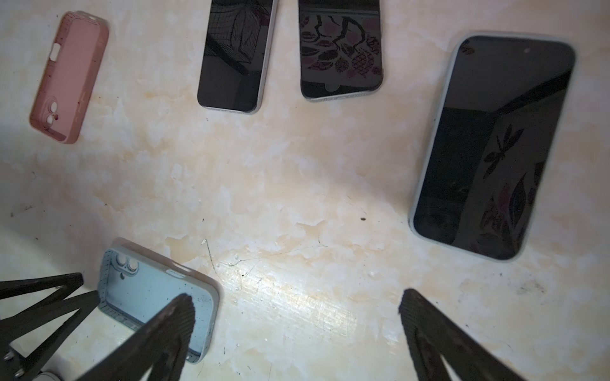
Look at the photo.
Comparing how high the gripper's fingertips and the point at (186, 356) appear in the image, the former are higher.
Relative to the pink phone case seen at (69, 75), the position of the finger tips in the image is lower.
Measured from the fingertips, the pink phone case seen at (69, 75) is 39.0 cm away.
